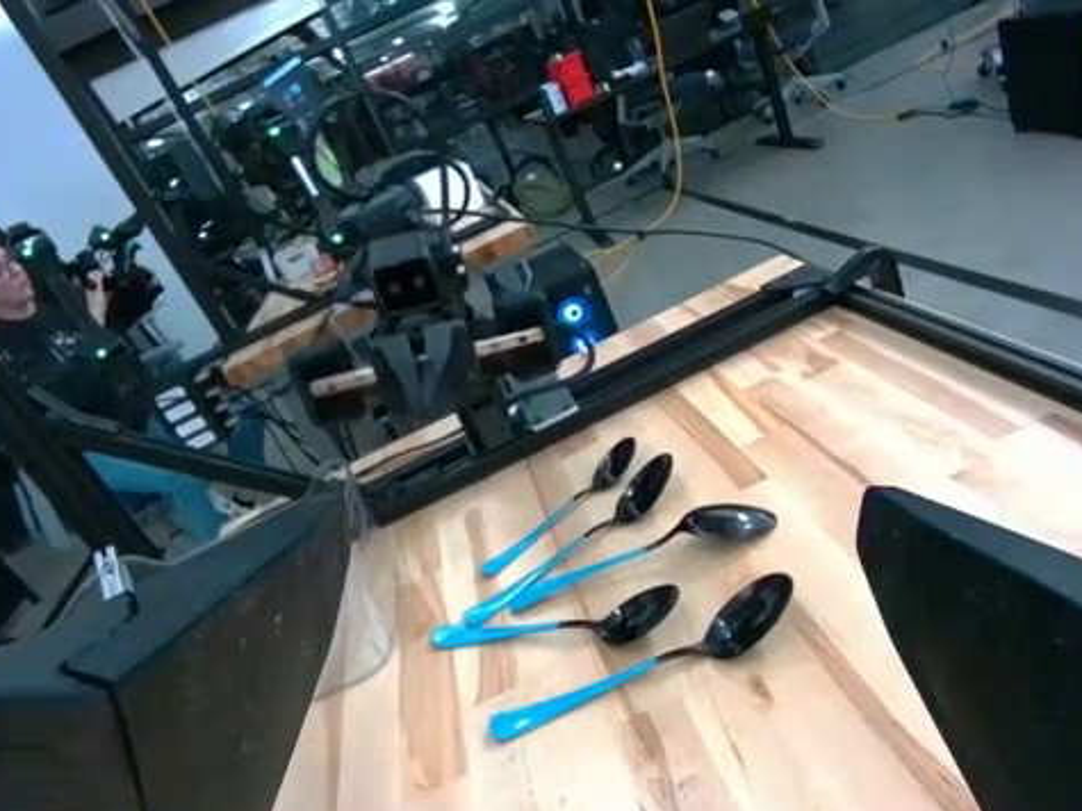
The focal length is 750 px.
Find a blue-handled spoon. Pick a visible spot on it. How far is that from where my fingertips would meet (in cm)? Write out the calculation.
Where the fingertips would meet: at (620, 538), depth ≈ 10.9 cm
Blue-handled spoon: at (746, 618), depth ≈ 43.2 cm
Ahead = object depth − fingertip depth = 43.2 − 10.9 = 32.3 cm
Right of the fingertips ≈ 10.4 cm
Down from the fingertips ≈ 10.2 cm
Total distance = √(ahead² + right² + down²) = √(32.3² + 10.4² + 10.2²) = 35.4 cm
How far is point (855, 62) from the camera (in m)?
5.64
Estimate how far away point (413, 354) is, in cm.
51.6
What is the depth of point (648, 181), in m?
5.37
